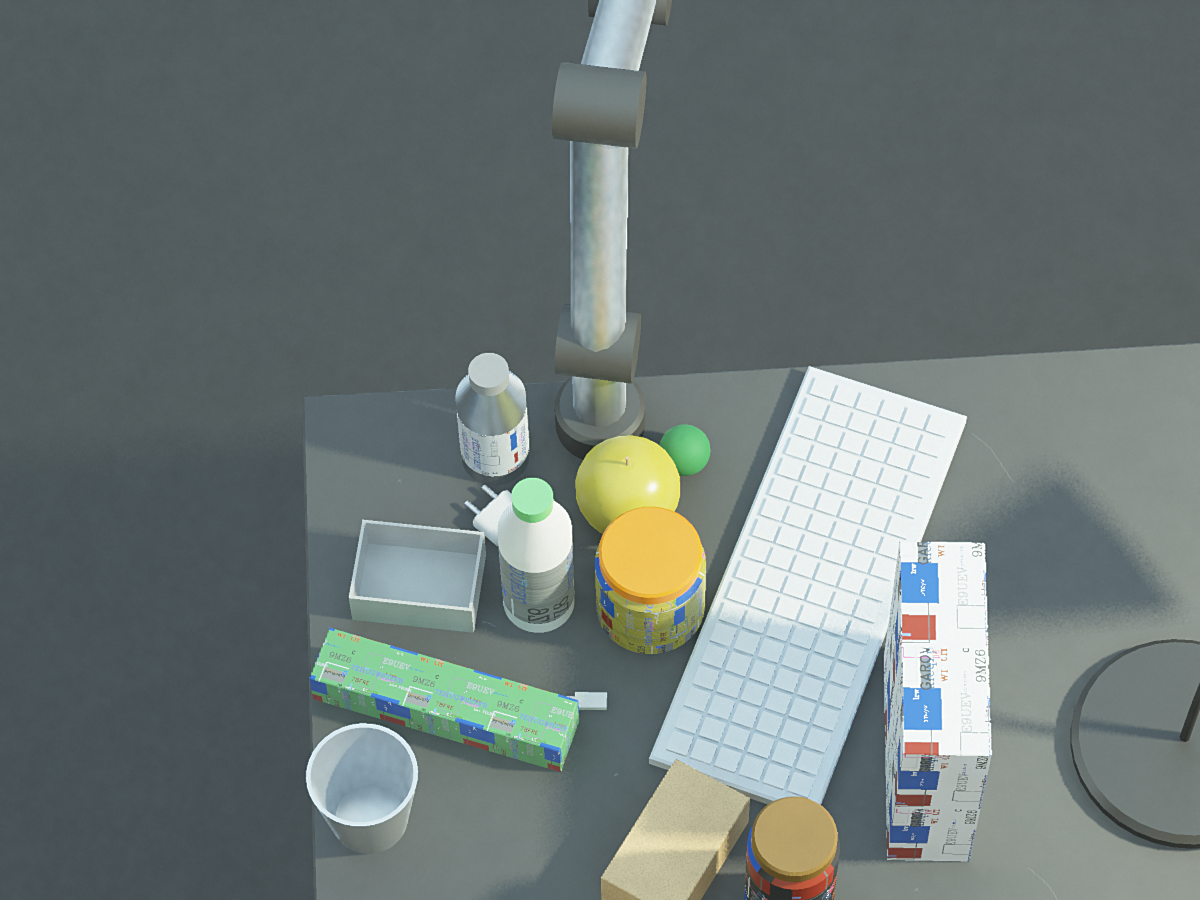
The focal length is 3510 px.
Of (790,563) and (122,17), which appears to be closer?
(790,563)

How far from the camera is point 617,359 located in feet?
8.549

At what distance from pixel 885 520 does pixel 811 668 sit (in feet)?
0.454

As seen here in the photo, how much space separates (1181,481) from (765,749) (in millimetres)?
401

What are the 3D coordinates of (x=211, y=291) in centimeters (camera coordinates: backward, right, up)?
(-367.4, -40.7, 16.6)

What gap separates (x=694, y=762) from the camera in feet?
8.485

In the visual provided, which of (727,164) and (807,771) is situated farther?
(727,164)

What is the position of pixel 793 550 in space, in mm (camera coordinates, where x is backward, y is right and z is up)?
(-2670, 147, -77)

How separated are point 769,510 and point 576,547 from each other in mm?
151

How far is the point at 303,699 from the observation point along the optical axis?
3.445 metres

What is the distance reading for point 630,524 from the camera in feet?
8.498

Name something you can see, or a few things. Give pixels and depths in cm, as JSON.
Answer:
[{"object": "ball", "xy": [686, 448], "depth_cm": 268.7}]

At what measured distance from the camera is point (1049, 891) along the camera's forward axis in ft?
8.361

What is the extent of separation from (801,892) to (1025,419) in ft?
1.631

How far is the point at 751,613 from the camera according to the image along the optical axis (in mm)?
2642

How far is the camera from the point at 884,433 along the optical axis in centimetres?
271.5

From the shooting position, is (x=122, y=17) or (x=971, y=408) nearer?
(x=971, y=408)

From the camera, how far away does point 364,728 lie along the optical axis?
253.2 centimetres
